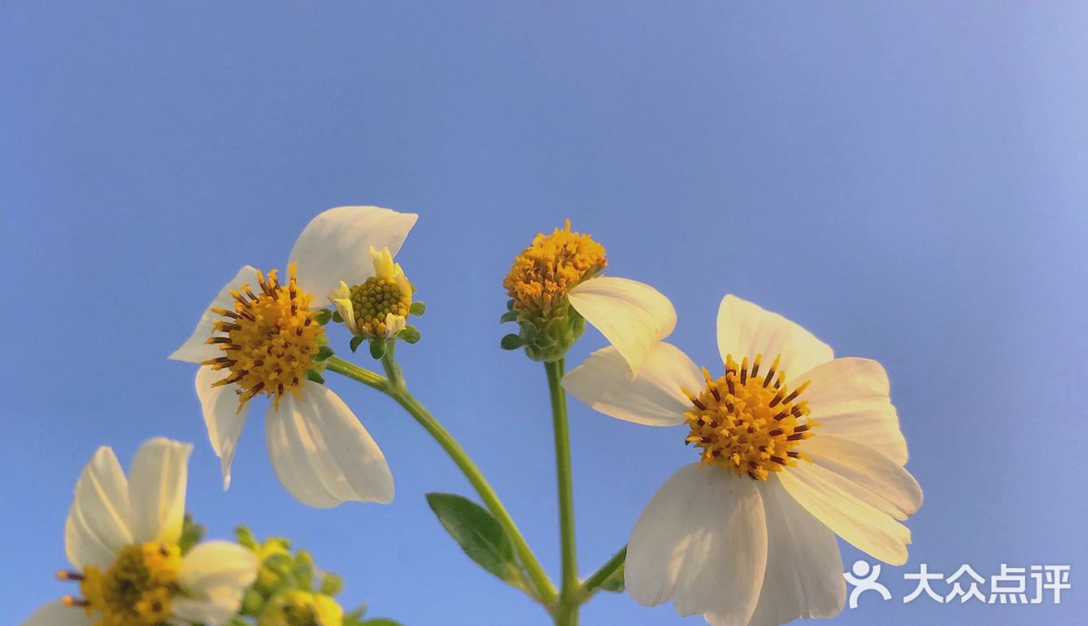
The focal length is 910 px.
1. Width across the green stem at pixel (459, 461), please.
0.1 cm
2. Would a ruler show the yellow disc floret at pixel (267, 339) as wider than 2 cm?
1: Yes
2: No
2
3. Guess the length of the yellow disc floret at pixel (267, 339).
1.2 cm
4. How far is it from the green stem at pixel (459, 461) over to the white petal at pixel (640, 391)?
1.6 cm
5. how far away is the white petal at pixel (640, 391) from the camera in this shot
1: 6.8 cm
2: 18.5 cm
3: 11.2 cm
1
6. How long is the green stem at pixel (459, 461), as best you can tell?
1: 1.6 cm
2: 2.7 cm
2
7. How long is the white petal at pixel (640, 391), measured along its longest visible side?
1.0 cm
